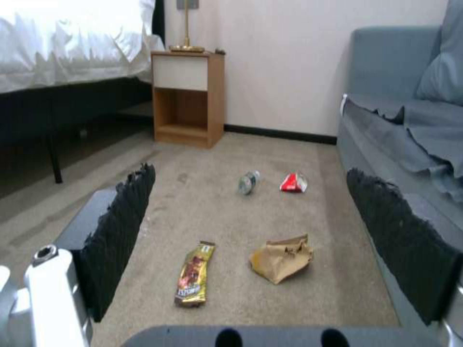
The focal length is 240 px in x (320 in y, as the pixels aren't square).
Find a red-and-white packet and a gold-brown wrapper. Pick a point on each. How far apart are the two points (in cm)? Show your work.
Red-and-white packet: pixel (294, 182), depth ≈ 110.0 cm
Gold-brown wrapper: pixel (195, 274), depth ≈ 62.9 cm
Offset across the image ≈ 43.1 cm
Depth offset = 110.0 - 62.9 = 47.1 cm
Total distance = √(offset across the image² + depth offset²) = √(43.1² + 47.1²) = 63.8 cm
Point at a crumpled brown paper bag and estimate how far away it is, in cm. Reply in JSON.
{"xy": [282, 258], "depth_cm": 65.7}
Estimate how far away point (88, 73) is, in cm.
107.6
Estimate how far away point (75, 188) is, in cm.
102.7
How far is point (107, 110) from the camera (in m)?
1.28
